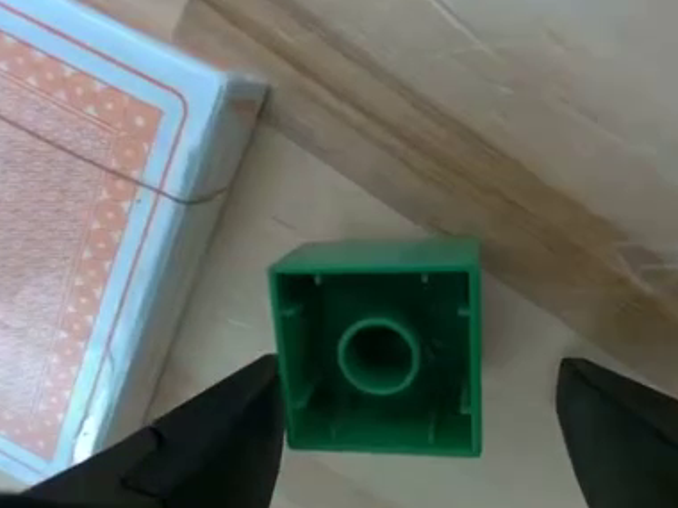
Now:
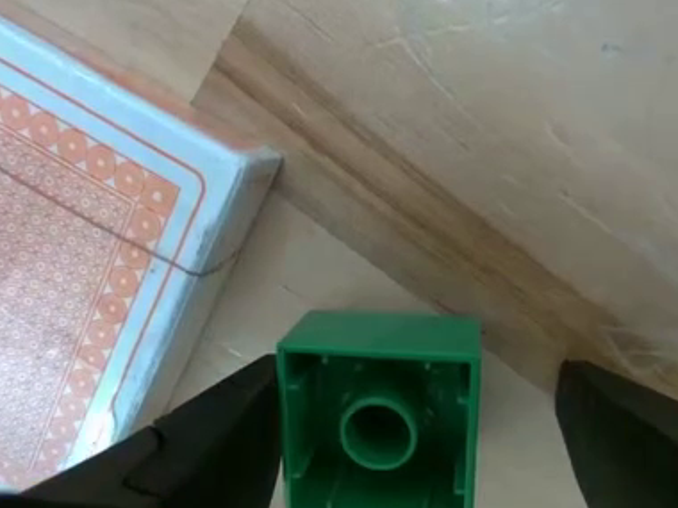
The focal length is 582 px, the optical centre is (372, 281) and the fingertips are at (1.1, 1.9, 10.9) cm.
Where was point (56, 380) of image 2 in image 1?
[50, 325]
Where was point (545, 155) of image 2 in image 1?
[540, 63]
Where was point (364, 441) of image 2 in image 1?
[365, 365]
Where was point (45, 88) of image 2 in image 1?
[20, 16]
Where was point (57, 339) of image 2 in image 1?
[49, 281]
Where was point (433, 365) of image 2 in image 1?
[430, 277]
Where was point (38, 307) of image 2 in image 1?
[27, 249]
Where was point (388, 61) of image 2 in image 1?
out of view
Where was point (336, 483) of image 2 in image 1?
[339, 411]
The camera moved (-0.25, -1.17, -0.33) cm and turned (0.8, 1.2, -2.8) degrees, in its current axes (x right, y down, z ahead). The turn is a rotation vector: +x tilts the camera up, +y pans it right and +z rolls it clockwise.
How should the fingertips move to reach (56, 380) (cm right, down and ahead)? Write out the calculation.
In image 1: (50, 325)
Lens distortion: small
Without the rotation = (50, 325) rotated by (-0.8, -1.2, 2.8) degrees = (32, 317)
Shift in y = 317 - 380 = -63 px
Pixels from centre = 317 - 281 = 36 px
Depth = (focal length * move down - pixels from centre * move ahead) / shift = (582 * (-1.17) - 36 * (-0.33)) / (-63) = (-680.94 - (-11.88)) / (-63) = -669.06 / (-63) = 10.6 cm
Right of the camera = (x - centre x) * depth / focal length = (56 - 372) * 10.6 / 582 = -5.8 cm
Down from the camera = (y - centre y) * depth / focal length = (380 - 281) * 10.6 / 582 = 1.8 cm
Offset = (right, down, depth) - fingertips = (-5.8, 1.8, 10.6) - (1.1, 1.9, 10.9) = (-6.9, -0.1, -0.3) cm
Between the fingers? no
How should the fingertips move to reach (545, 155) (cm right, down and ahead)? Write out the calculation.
In image 1: (540, 63)
Lens distortion: small
Without the rotation = (540, 63) rotated by (-0.8, -1.2, 2.8) degrees = (536, 82)
Shift in y = 82 - 155 = -73 px
Pixels from centre = 82 - 281 = -199 px
Depth = (focal length * move down - pixels from centre * move ahead) / shift = (582 * (-1.17) - (-199) * (-0.33)) / (-73) = (-680.94 - 65.67) / (-73) = -746.61 / (-73) = 10.2 cm
Right of the camera = (x - centre x) * depth / focal length = (545 - 372) * 10.2 / 582 = 3.0 cm
Down from the camera = (y - centre y) * depth / focal length = (155 - 281) * 10.2 / 582 = -2.2 cm
Offset = (right, down, depth) - fingertips = (3.0, -2.2, 10.2) - (1.1, 1.9, 10.9) = (1.9, -4.1, -0.7) cm
Between the fingers? no
